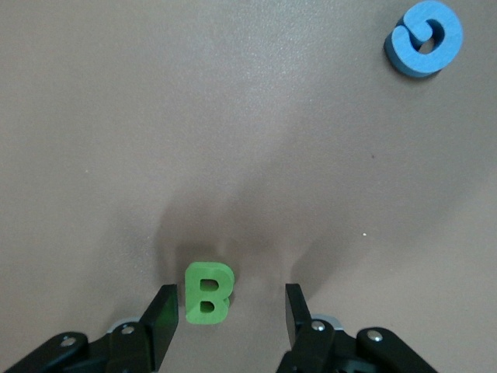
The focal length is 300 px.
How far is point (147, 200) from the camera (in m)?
0.156
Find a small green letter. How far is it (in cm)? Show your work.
Location: (210, 280)
Edges: (209, 262), (209, 323)
Size in pixels = 323 − 262 = 61 px
Actual size ≈ 3.1 cm
Depth = focal length × actual size ÷ size in pixels = 300 × 3.1 ÷ 61 = 15.2 cm
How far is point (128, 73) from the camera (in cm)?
14.8
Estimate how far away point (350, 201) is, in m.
0.156
